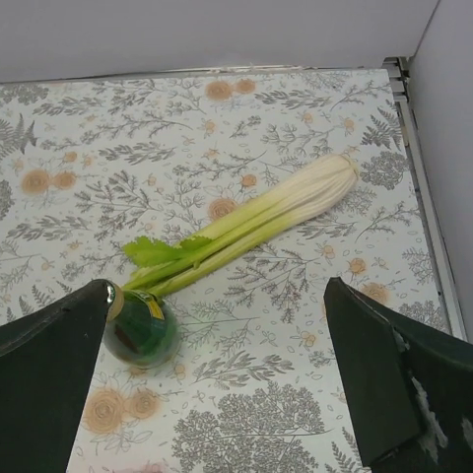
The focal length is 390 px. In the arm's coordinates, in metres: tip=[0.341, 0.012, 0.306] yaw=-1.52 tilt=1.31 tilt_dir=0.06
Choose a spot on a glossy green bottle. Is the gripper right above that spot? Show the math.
Glossy green bottle: pixel (142, 337)
Going straight down, the gripper lands at: (235, 375)
Gap right in the image: about -0.072 m
Gap up in the image: about 0.017 m
Image right, in the arm's axes = (cos(yaw), sin(yaw)) = (cos(-1.52), sin(-1.52)) = (0.051, -0.999)
Image up, in the arm's axes = (-sin(yaw), cos(yaw)) = (0.999, 0.051)
Move = gap right * image right + gap up * image up = -0.072 * (0.051, -0.999) + 0.017 * (0.999, 0.051) = (0.013, 0.073) m
Goal = tip + move = (0.341, 0.012) + (0.013, 0.073) = (0.354, 0.085) m
Distance to move = sqrt(0.013^2 + 0.073^2) = 0.074 m
Lined up (within 0.02 m)? 0.074 >= 0.02, so no
